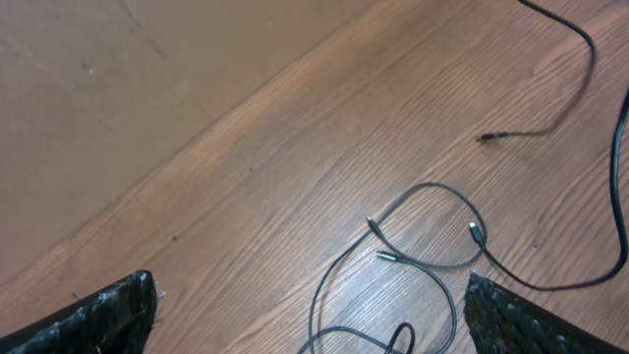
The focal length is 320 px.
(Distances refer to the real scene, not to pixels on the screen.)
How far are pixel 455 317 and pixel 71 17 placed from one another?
64.9 cm

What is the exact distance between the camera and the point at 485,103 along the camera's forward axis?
1.837 feet

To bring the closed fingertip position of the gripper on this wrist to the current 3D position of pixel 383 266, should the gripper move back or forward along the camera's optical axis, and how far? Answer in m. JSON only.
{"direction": "forward", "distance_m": 0.377}

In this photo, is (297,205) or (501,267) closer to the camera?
(501,267)

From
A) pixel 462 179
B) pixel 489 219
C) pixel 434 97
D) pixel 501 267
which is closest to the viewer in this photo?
pixel 501 267

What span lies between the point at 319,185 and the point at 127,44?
0.373 m

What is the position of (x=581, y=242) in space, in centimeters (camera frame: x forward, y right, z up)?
(43.2, 36.3, -8.8)

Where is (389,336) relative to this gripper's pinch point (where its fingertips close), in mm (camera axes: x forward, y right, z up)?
(334, 101, -181)

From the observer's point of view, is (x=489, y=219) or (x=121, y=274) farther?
(x=121, y=274)

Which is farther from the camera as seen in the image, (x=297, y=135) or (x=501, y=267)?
(x=297, y=135)

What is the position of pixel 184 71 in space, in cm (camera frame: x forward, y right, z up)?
(56.7, -23.5, 19.0)

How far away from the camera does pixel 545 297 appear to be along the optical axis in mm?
413

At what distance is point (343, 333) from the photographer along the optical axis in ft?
1.453

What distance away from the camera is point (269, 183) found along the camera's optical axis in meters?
0.580

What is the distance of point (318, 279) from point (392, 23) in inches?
22.19

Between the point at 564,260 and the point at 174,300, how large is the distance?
1.901 feet

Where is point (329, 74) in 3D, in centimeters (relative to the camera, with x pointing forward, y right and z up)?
(66.8, 2.9, 21.6)

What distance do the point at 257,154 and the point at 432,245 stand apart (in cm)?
34.8

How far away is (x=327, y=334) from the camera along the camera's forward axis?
446 millimetres

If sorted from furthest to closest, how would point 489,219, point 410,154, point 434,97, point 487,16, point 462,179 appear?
point 487,16, point 434,97, point 410,154, point 462,179, point 489,219

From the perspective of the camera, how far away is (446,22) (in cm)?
66.7

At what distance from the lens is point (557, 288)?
414 millimetres

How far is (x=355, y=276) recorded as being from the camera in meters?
0.475

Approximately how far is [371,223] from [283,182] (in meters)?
0.174

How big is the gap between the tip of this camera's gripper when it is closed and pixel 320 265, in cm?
41.0

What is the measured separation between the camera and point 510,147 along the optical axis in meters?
0.514

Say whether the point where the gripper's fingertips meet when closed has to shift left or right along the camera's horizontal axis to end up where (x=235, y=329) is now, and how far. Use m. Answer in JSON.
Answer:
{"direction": "left", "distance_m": 0.119}
